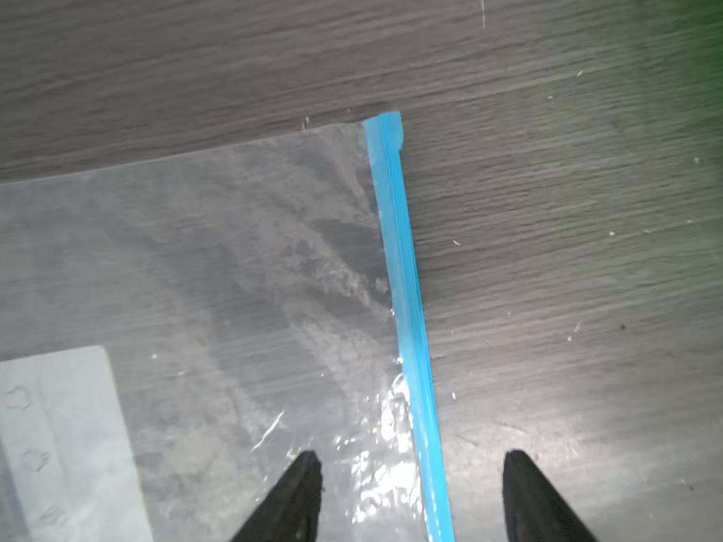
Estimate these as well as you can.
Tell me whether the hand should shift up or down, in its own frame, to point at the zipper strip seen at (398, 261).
up
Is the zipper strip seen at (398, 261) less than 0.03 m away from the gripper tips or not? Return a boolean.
false
